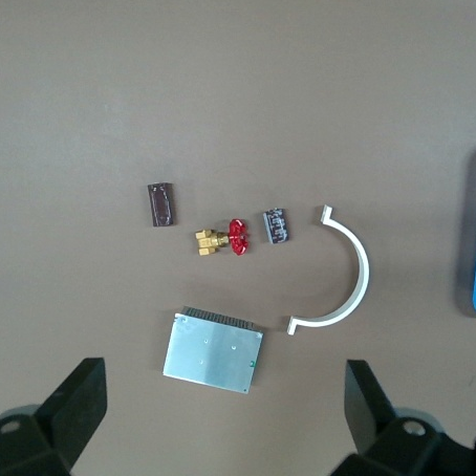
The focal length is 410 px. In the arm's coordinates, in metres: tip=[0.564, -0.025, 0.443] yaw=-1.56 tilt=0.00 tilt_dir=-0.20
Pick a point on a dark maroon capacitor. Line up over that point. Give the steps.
Dark maroon capacitor: at (159, 192)
Going straight down, the gripper lands at: (243, 248)
Offset right in the picture ≈ -0.118 m
Offset up in the picture ≈ 0.081 m
Picture right, in the arm's axes = (cos(yaw), sin(yaw)) = (cos(-1.56), sin(-1.56)) = (0.011, -1.000)
Picture up, in the arm's axes = (-sin(yaw), cos(yaw)) = (1.000, 0.011)
Move = offset right × picture right + offset up × picture up = -0.118 × (0.011, -1.000) + 0.081 × (1.000, 0.011) = (0.080, 0.119) m
Goal = tip + move = (0.564, -0.025) + (0.080, 0.119) = (0.644, 0.094) m
Length of the move = √(0.080² + 0.119²) = 0.143 m
Already lined up (within 0.02 m)? 0.143 ≥ 0.02, so no
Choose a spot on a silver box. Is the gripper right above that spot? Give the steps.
Silver box: at (213, 347)
Going straight down, the gripper lands at: (243, 248)
Offset right in the picture ≈ -0.049 m
Offset up in the picture ≈ -0.144 m
Picture right, in the arm's axes = (cos(yaw), sin(yaw)) = (cos(-1.56), sin(-1.56)) = (0.011, -1.000)
Picture up, in the arm's axes = (-sin(yaw), cos(yaw)) = (1.000, 0.011)
Move = offset right × picture right + offset up × picture up = -0.049 × (0.011, -1.000) + (-0.144) × (1.000, 0.011) = (-0.145, 0.047) m
Goal = tip + move = (0.564, -0.025) + (-0.145, 0.047) = (0.419, 0.022) m
Length of the move = √((-0.145)² + 0.047²) = 0.152 m
Lined up (within 0.02 m)? 0.152 ≥ 0.02, so no
